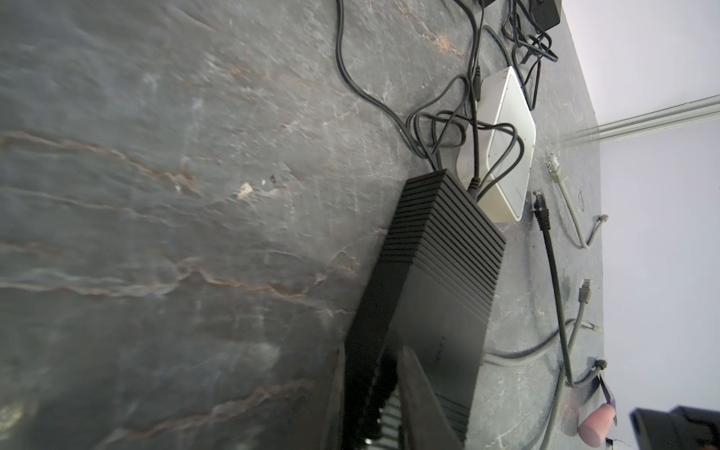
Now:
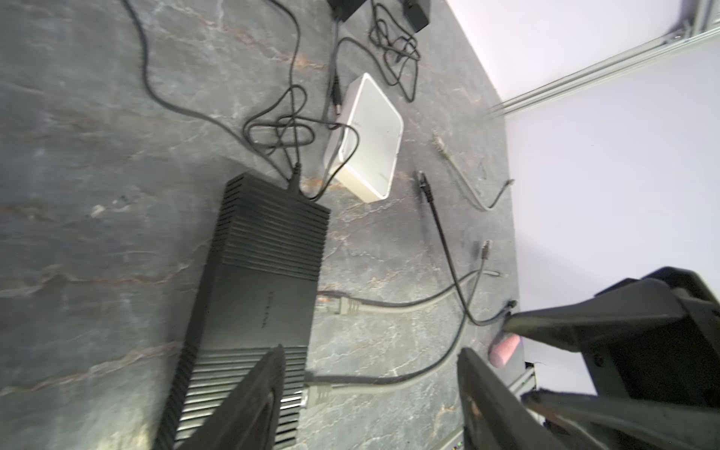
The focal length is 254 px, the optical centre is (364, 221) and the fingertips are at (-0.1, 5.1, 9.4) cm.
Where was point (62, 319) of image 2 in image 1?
[192, 335]
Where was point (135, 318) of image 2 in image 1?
[267, 343]
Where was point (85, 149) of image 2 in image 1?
[243, 109]
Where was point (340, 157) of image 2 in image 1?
[504, 166]
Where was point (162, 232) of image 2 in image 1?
[305, 230]
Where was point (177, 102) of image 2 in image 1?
[335, 67]
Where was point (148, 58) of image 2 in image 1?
[314, 8]
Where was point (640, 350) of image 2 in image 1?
out of view
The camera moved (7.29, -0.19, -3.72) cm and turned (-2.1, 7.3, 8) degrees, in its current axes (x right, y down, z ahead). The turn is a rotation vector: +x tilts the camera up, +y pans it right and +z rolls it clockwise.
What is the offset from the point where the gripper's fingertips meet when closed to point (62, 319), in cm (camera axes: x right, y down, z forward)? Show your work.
In image 1: (192, 335)
Lens distortion: small
With the camera's turn undone = (192, 335) rotated by (2.1, -7.3, -8) degrees = (163, 361)
Shift in x = 163 − 62 = 101 px
Pixels from centre = 163 − 364 = -201 px
Depth = (focal length × move right − pixels from centre × move ahead) / shift = (254 × 7.29 − (-201) × (-3.72)) / 101 = (1851.66 − 747.72) / 101 = 1103.94 / 101 = 10.9 cm
Right of the camera ≈ -13.0 cm
Down from the camera ≈ 4.0 cm
Offset = (right, down, depth) − fingertips = (-13.0, 4.0, 10.9) − (-0.1, 5.1, 9.4) = (-12.9, -1.1, 1.5) cm
Is that point where the fingertips would close? no
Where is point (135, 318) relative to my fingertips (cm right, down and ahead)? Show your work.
In image 1: (267, 343)
Lens distortion: small
With the camera's turn undone = (267, 343) rotated by (2.1, -7.3, -8) degrees = (249, 353)
Shift in x = 249 − 135 = 114 px
Pixels from centre = 249 − 364 = -115 px
Depth = (focal length × move right − pixels from centre × move ahead) / shift = (254 × 7.29 − (-115) × (-3.72)) / 114 = (1851.66 − 427.8) / 114 = 1423.86 / 114 = 12.5 cm
Right of the camera ≈ -11.3 cm
Down from the camera ≈ 4.5 cm
Offset = (right, down, depth) − fingertips = (-11.3, 4.5, 12.5) − (-0.1, 5.1, 9.4) = (-11.2, -0.6, 3.1) cm
Is that point where the fingertips would close? no
